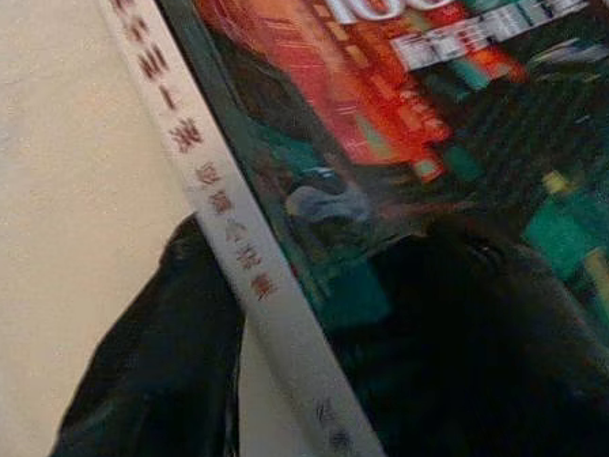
Distance of the book at pixel (x=427, y=110) from the lens? (Unit: m)
0.111 meters
Distance of the spot at (x=18, y=46) from the lens? (Unit: m)
0.142 meters
Distance of the spot at (x=450, y=147) from the lens? (Unit: m)
0.110 meters
Distance of the spot at (x=53, y=72) from the lens? (Unit: m)
0.138 meters
Distance of the spot at (x=371, y=75) from the lens? (Unit: m)
0.110 meters
